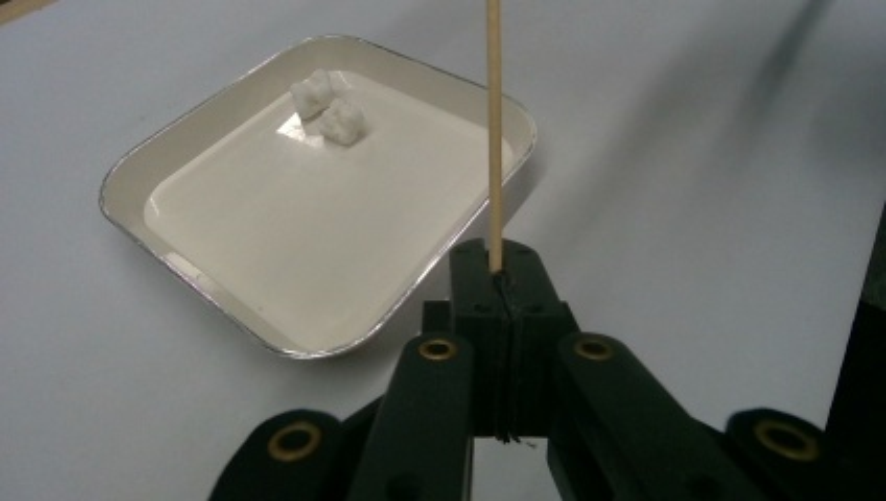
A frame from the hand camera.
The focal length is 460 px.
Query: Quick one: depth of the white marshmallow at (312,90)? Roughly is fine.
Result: Close to 23 centimetres.
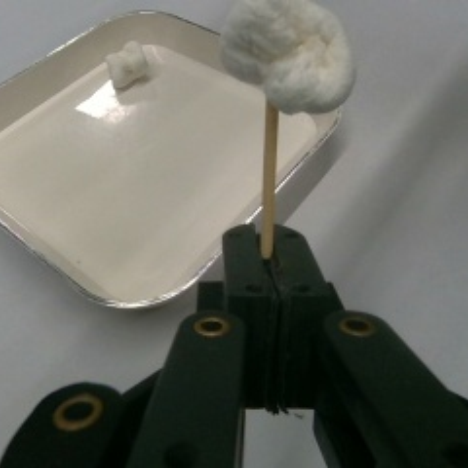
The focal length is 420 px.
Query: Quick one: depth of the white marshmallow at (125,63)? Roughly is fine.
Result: Close to 23 centimetres.
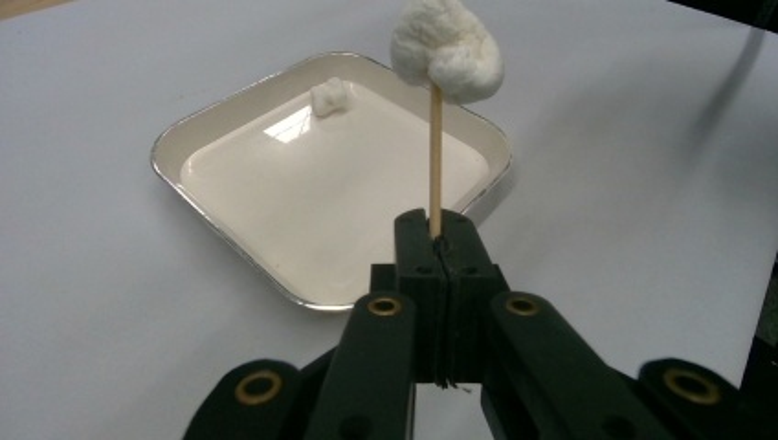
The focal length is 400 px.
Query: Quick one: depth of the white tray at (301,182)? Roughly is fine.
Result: Close to 22 centimetres.
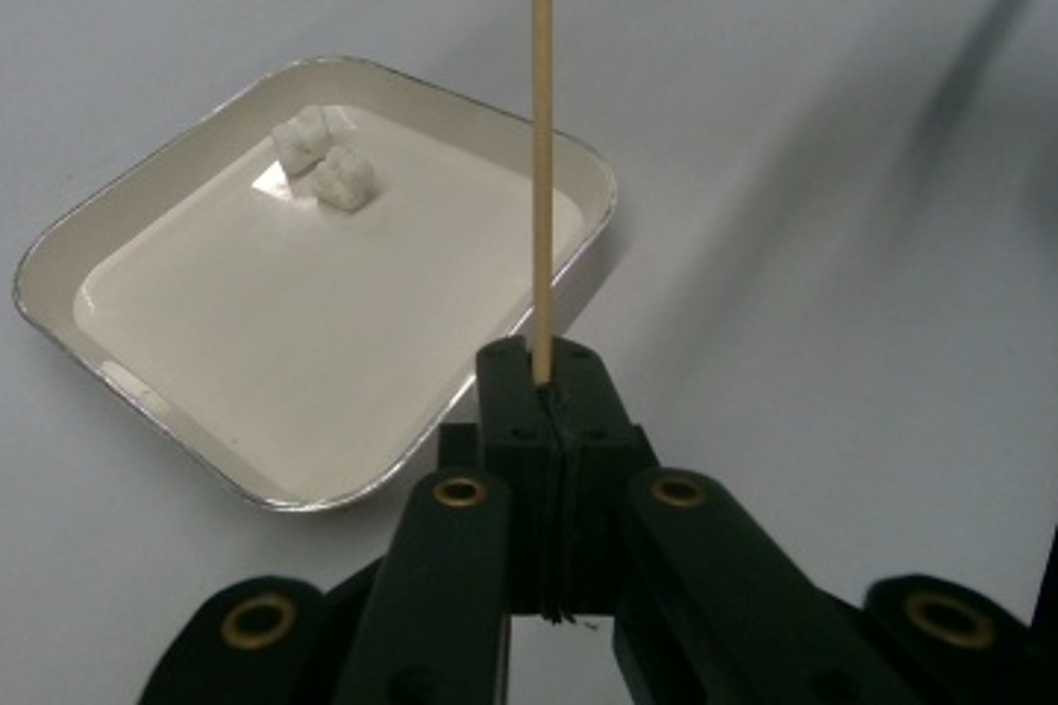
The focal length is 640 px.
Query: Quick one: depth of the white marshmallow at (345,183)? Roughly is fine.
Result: Close to 22 centimetres.
